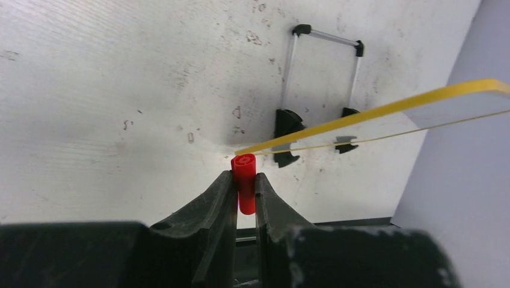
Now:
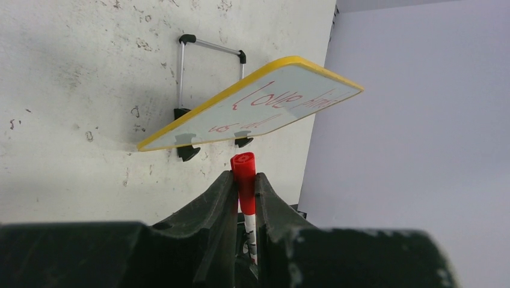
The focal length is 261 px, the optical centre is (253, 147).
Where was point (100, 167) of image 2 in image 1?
[197, 169]
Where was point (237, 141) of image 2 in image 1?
[338, 147]
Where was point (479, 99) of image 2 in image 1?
out of view
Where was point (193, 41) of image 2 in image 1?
[308, 32]
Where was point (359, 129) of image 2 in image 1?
[495, 140]
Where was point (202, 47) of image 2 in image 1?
[316, 39]
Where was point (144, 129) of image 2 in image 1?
[243, 131]
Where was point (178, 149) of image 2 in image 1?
[275, 154]
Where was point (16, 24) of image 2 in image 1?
[136, 24]
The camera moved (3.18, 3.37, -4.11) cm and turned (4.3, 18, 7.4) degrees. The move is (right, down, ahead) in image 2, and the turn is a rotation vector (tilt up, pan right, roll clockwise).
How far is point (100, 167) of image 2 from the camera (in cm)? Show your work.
Same point in image 1: (197, 169)
Lens distortion: small
With the camera's turn undone = (197, 169) rotated by (-4.3, -18, -7.4) degrees = (106, 207)
Shift in y = 207 − 167 = 40 px
Pixels from centre = 207 − 147 = 60 px
Depth = (focal length × move down − pixels from centre × move ahead) / shift = (261 × 3.37 − 60 × (-4.11)) / 40 = (879.57 − (-246.6)) / 40 = 1126.17 / 40 = 28.2 cm
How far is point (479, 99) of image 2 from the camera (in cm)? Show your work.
Same point in image 1: out of view, so can't triangulate
Depth ≈ 71.4 cm
